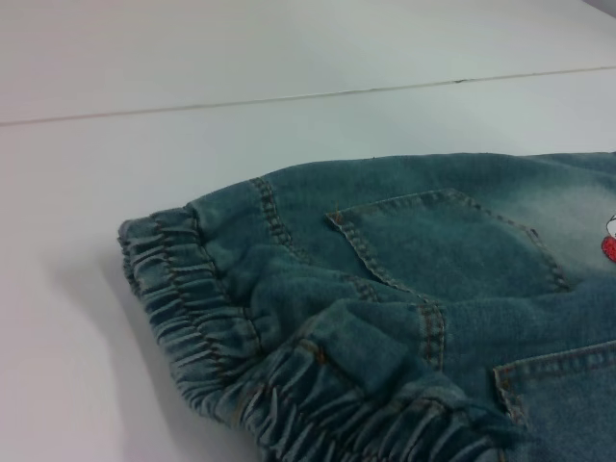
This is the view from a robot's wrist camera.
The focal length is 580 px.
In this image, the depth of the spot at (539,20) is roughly 834 mm.
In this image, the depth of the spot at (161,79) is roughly 482 mm.
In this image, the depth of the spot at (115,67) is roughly 479 mm.
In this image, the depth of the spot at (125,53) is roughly 502 mm.
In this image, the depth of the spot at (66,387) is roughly 280 mm.
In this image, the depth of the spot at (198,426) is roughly 280 mm.
